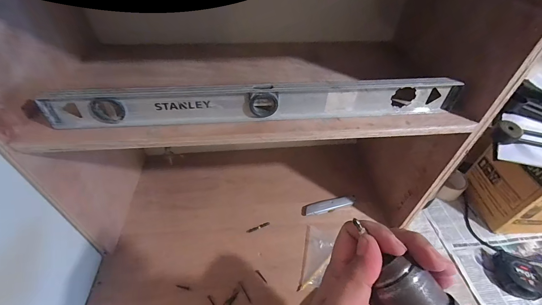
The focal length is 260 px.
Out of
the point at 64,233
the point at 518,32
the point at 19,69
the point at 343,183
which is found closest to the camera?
the point at 518,32

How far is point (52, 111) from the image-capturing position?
1.213 ft

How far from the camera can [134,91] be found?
14.59 inches

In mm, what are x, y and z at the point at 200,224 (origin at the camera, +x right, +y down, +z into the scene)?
(-180, 185, 677)

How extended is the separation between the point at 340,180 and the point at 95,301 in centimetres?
70.1

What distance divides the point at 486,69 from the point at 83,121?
613 millimetres

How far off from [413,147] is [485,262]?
1.095ft

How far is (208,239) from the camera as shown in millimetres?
649

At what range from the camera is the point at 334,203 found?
716 millimetres

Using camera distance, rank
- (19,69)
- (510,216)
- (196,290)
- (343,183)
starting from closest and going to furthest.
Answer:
(19,69) < (196,290) < (510,216) < (343,183)

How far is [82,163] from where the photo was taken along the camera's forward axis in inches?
19.91

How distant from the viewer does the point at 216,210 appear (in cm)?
71.0

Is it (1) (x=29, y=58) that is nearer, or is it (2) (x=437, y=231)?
(1) (x=29, y=58)

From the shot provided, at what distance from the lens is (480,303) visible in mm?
559

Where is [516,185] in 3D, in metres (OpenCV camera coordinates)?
(0.565, 0.075, 0.610)

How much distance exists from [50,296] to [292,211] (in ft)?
1.663

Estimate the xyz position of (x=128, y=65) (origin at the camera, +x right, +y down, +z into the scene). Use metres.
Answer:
(-0.286, -0.174, 0.529)

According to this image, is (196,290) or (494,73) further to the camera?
(196,290)

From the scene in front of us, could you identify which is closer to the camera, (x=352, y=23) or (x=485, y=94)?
(x=485, y=94)

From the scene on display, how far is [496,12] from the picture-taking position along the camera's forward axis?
37.9cm

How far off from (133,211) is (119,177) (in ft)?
0.324

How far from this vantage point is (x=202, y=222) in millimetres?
681

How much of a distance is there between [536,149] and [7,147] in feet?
3.025
